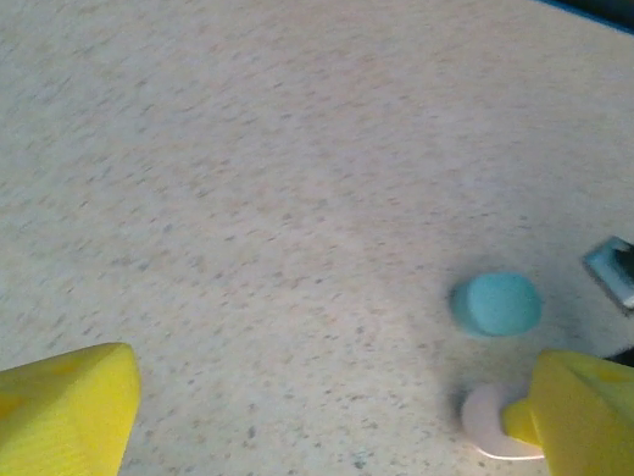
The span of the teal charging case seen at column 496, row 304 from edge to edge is 1.6 inches.
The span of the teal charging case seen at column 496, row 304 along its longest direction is 2.4 inches.
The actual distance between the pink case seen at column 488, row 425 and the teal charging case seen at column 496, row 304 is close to 2.8 inches.
